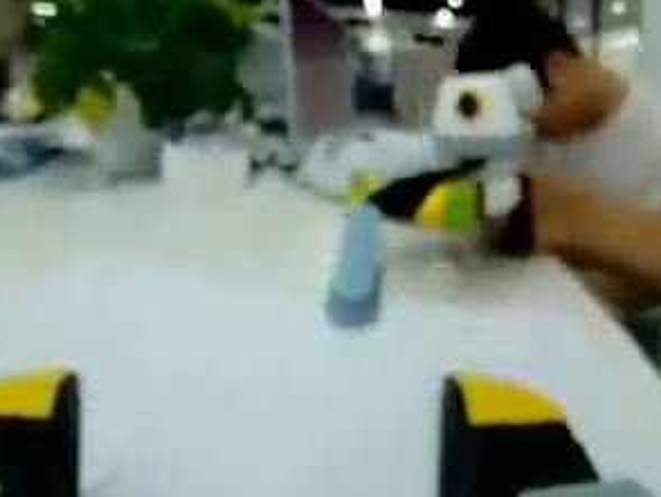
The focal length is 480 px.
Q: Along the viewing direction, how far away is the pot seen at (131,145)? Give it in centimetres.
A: 53.5 cm
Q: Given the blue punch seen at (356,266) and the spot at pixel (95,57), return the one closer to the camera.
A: the blue punch seen at (356,266)
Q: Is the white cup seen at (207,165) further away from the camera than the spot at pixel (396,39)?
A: no
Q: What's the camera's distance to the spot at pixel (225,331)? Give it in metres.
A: 0.231 m
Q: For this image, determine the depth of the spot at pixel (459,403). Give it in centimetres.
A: 10.5 cm
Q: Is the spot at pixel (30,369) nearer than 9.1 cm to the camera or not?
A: no
